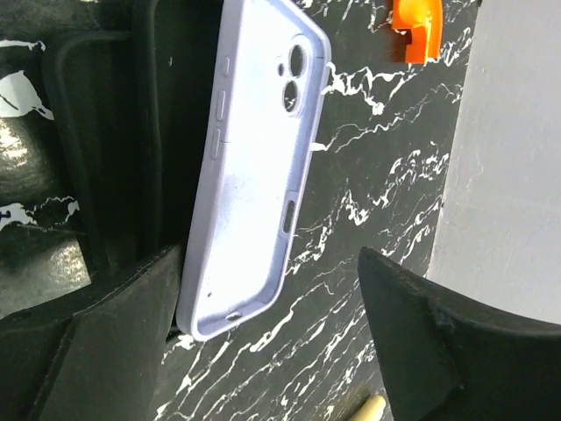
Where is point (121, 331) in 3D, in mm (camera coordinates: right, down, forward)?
(-42, 32, 93)

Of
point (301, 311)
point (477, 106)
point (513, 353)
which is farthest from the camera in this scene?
point (477, 106)

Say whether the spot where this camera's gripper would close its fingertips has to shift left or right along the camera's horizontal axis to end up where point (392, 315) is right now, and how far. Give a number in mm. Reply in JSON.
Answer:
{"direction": "right", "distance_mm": 40}

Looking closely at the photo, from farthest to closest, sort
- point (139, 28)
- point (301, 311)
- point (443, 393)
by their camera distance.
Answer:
1. point (301, 311)
2. point (139, 28)
3. point (443, 393)

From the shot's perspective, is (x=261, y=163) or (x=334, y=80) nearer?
(x=261, y=163)

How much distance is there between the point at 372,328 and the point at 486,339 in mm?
73

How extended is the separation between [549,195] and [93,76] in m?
0.56

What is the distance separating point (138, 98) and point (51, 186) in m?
0.05

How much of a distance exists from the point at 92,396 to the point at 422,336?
8.2 cm

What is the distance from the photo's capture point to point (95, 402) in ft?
0.26

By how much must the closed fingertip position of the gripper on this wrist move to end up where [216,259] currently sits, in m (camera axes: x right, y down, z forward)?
(-0.025, 0.003, 0.012)

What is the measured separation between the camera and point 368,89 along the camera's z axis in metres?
0.29

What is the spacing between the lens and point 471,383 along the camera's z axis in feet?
0.22

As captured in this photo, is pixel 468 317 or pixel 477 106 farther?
pixel 477 106

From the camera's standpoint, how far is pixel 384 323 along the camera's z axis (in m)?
0.12

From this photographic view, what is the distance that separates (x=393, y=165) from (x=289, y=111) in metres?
0.23

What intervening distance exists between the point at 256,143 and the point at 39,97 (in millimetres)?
85

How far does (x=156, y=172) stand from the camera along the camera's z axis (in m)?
0.15

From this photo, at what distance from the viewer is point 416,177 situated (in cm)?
43.9

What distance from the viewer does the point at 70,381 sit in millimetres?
70

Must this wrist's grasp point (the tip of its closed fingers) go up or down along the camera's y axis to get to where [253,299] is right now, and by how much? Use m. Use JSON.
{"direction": "down", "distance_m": 0.031}

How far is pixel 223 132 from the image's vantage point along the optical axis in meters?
0.13

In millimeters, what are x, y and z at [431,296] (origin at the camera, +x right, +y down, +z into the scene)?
(42, 22, 90)

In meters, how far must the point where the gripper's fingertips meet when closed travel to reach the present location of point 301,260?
0.14

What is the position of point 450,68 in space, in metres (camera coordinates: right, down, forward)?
(0.214, -0.175, 0.413)

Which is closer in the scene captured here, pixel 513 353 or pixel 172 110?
pixel 513 353

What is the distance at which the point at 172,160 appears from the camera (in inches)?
5.87
